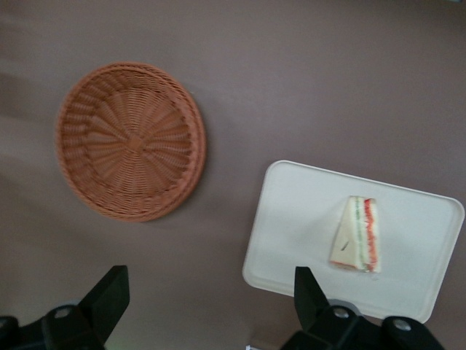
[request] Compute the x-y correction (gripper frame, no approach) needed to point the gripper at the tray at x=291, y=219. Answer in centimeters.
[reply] right by 12.7 / down by 9.3
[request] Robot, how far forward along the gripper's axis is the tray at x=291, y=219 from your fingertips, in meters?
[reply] 0.386
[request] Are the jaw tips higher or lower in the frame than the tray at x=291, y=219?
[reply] lower
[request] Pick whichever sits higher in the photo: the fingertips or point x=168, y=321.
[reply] the fingertips
